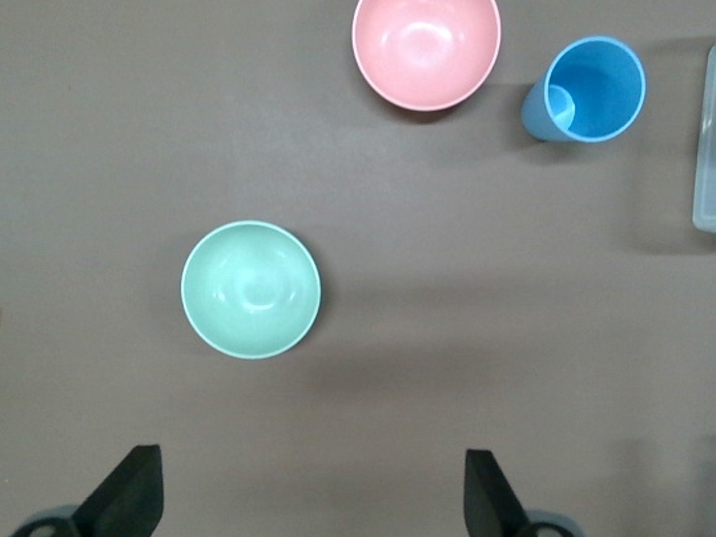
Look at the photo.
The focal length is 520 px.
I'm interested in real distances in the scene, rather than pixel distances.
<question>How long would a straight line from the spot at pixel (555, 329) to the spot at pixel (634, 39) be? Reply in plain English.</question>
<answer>The segment joining the spot at pixel (555, 329) and the spot at pixel (634, 39) has a length of 30.6 cm.</answer>
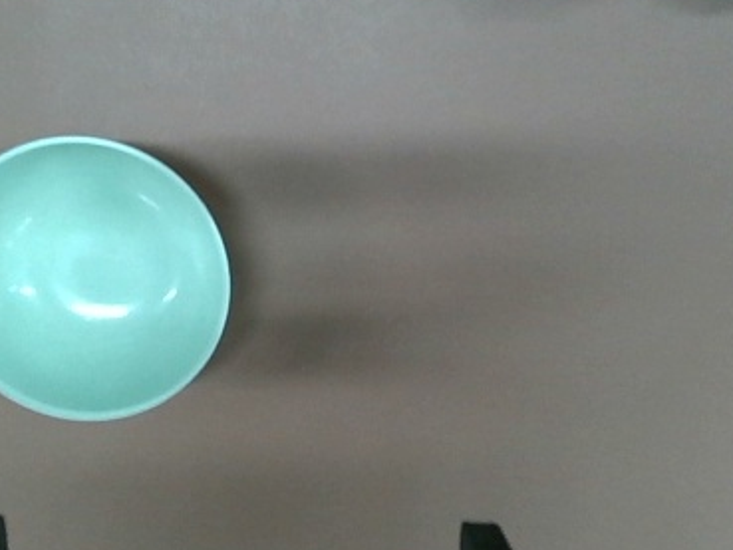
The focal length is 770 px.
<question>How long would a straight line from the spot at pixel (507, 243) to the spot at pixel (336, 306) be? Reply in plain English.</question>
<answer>The segment joining the spot at pixel (507, 243) and the spot at pixel (336, 306) has a length of 9.5 cm.</answer>
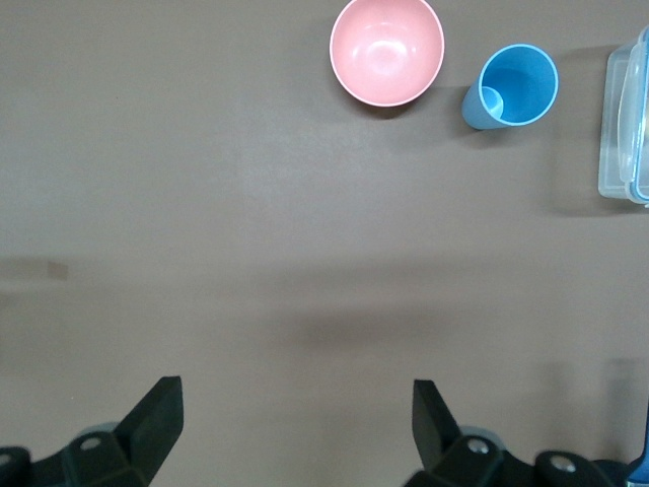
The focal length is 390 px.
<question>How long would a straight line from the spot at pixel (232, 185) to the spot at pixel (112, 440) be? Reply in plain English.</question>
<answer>The segment joining the spot at pixel (232, 185) and the spot at pixel (112, 440) has a length of 45.6 cm.</answer>
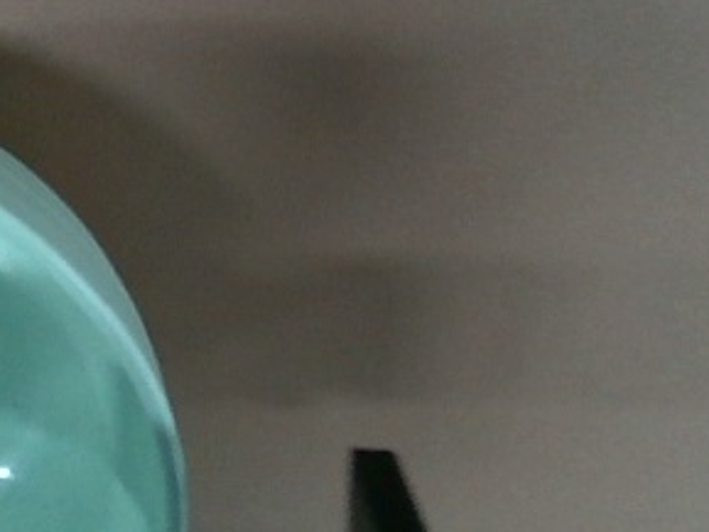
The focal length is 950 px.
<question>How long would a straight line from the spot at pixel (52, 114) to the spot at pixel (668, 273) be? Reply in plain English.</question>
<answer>The segment joining the spot at pixel (52, 114) and the spot at pixel (668, 273) has a length of 12.3 cm.</answer>
